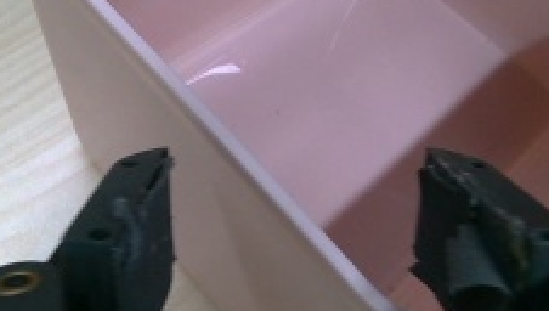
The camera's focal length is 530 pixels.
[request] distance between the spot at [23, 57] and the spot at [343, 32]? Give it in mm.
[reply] 159 mm.
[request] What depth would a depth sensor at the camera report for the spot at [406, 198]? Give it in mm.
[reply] 240 mm.
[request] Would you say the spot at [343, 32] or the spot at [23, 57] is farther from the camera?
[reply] The spot at [343, 32].
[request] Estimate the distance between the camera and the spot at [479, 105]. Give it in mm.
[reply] 272 mm.
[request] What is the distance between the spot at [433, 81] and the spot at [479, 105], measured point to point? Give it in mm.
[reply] 26 mm.
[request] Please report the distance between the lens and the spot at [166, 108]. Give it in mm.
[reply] 94 mm.
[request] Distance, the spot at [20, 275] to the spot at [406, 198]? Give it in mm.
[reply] 196 mm.
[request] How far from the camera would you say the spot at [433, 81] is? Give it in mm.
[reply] 274 mm.
